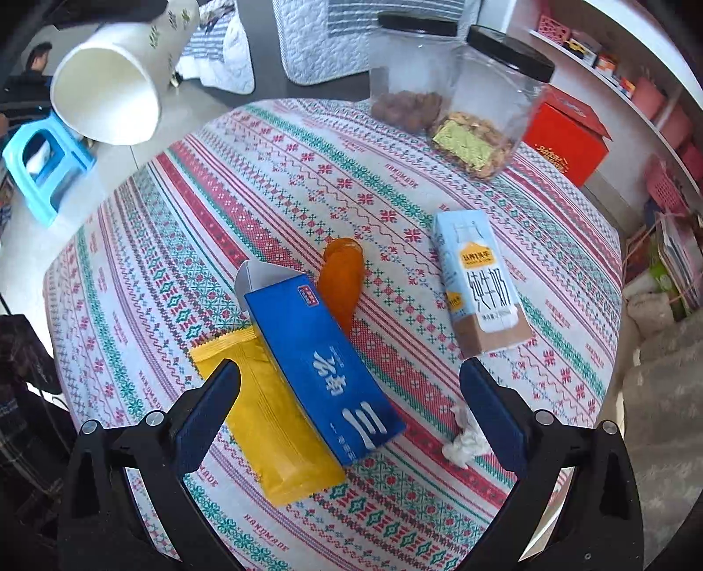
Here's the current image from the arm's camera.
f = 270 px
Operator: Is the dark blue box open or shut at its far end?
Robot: Its far end is open, with a flap sticking out.
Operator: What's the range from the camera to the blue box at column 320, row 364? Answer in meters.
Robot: 0.126
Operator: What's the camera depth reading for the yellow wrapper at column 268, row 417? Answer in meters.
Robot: 0.156
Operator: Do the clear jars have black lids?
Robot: Yes, both do.
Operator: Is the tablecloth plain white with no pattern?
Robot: No, it's patterned.
